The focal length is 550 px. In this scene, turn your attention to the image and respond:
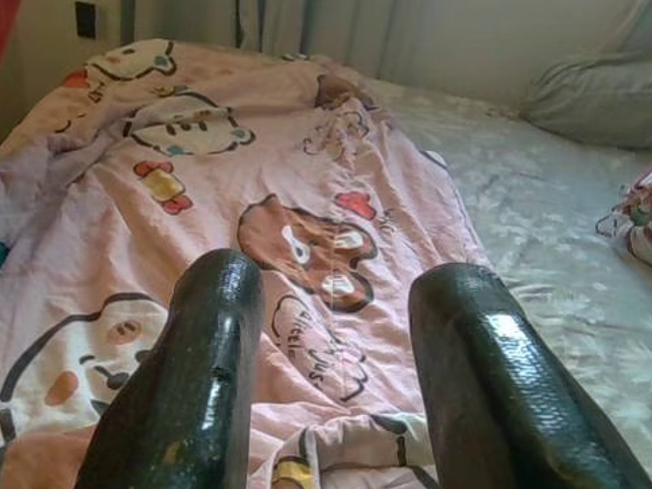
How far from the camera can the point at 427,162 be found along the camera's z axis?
3.030 ft

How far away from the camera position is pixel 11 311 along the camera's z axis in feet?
1.556

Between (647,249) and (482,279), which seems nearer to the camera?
(482,279)

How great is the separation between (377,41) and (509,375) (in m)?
1.368

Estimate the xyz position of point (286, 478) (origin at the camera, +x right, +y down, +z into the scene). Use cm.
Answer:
(-2.4, 14.4, 32.8)

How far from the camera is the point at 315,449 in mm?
346

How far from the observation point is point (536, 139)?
125.4 centimetres

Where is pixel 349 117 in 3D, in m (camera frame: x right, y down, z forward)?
(0.042, -0.227, 0.984)

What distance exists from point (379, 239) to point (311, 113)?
0.373 meters

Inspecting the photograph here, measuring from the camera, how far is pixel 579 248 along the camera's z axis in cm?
89.2

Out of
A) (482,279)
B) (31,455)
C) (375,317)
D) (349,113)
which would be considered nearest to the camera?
(482,279)

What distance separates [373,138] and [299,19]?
496 mm

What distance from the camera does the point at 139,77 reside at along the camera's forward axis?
95.2 centimetres

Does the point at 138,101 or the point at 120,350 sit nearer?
the point at 120,350

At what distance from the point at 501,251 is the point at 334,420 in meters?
0.529

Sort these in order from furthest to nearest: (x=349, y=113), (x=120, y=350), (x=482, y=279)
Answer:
(x=349, y=113), (x=120, y=350), (x=482, y=279)

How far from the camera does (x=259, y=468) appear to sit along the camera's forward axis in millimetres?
343

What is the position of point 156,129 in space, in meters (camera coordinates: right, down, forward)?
(-0.259, -0.175, 0.823)

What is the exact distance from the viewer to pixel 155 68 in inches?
38.48

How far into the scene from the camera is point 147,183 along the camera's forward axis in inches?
27.48

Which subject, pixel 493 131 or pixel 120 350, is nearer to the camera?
pixel 120 350

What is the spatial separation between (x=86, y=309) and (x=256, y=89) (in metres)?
0.585

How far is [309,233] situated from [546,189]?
563mm
